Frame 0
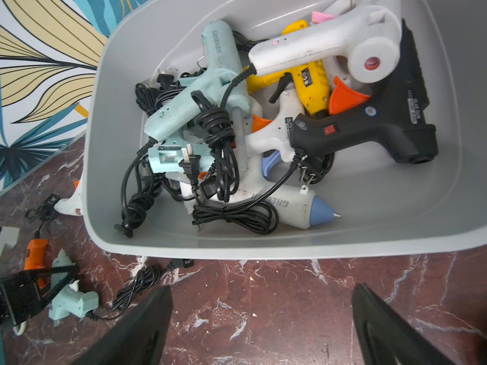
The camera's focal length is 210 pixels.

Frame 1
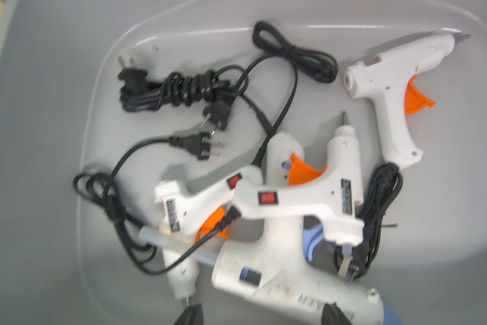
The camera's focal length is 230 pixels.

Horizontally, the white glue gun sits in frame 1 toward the right.
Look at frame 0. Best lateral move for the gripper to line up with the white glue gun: right.
